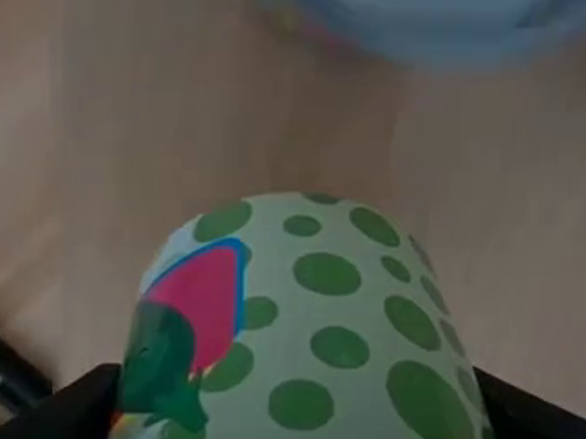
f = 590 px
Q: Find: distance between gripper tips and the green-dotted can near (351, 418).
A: approximately 3.9 cm
